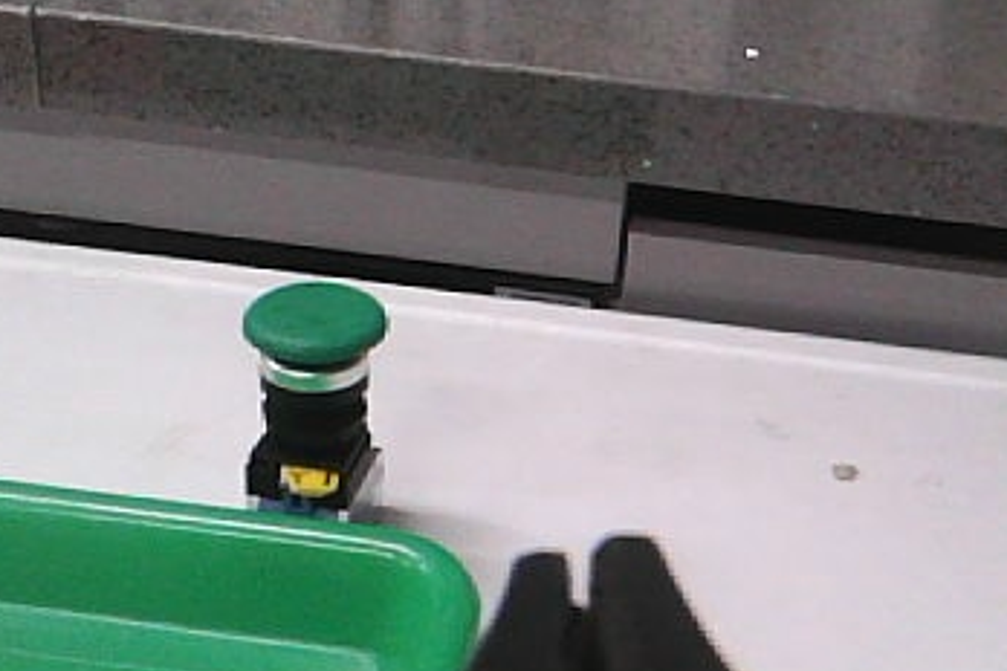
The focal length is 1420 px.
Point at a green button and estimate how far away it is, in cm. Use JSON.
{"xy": [302, 325], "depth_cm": 37.8}
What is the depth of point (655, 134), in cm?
51.5
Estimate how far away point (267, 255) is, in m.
0.57
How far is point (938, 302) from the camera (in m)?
0.55
